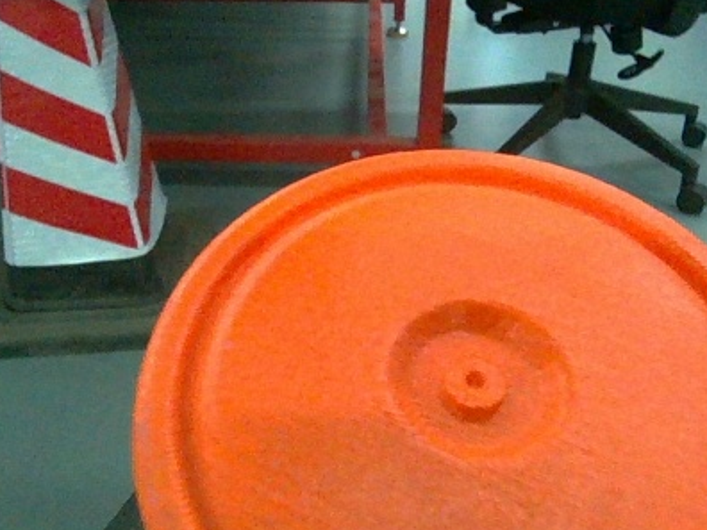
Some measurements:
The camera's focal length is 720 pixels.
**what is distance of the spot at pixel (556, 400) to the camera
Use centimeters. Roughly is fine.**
Roughly 6 centimeters.

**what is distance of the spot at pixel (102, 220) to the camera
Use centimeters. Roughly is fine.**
Roughly 102 centimeters.

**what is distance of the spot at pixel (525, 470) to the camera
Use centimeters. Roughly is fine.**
Roughly 6 centimeters.

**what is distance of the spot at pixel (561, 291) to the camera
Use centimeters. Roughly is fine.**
Roughly 7 centimeters.

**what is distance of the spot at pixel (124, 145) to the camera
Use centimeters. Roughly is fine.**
Roughly 100 centimeters.

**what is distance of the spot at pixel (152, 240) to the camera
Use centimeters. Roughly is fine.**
Roughly 108 centimeters.

